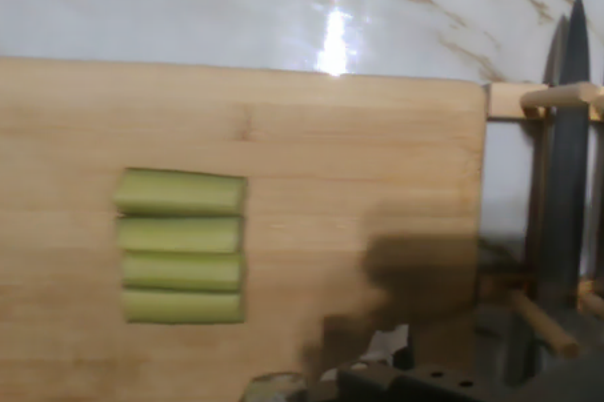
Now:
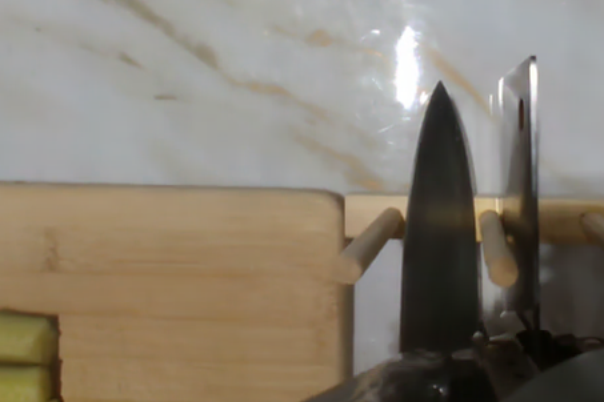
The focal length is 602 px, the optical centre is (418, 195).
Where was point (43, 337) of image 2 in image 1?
[242, 193]
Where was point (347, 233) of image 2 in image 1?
[492, 111]
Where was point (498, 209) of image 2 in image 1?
out of view
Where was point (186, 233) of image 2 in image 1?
[362, 110]
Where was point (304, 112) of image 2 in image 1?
[449, 20]
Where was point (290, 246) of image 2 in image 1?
[446, 123]
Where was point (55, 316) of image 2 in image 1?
[246, 178]
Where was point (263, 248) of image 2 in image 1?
[425, 123]
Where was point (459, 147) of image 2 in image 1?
[586, 45]
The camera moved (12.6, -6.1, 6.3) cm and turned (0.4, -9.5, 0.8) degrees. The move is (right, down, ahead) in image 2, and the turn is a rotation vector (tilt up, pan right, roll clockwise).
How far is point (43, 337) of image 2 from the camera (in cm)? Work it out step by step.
Same point in image 1: (242, 193)
Lens distortion: small
Without the rotation = (242, 193) rotated by (-0.4, 9.5, -0.8) degrees = (346, 199)
Shift in x = 346 - 43 = 303 px
Pixels from centre = 346 - 418 = -72 px
Depth = (focal length * move right - pixels from centre * move ahead) / shift = (602 * 12.6 - (-72) * 6.3) / 303 = (7585.2 - (-453.6)) / 303 = 8038.8 / 303 = 26.5 cm
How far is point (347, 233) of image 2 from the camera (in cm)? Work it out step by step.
Same point in image 1: (492, 111)
Lens distortion: small
Without the rotation = (492, 111) rotated by (-0.4, 9.5, -0.8) degrees = (595, 111)
Shift in x = 595 - 347 = 248 px
Pixels from centre = 595 - 418 = 177 px
Depth = (focal length * move right - pixels from centre * move ahead) / shift = (602 * 12.6 - 177 * 6.3) / 248 = (7585.2 - 1115.1) / 248 = 6470.1 / 248 = 26.1 cm
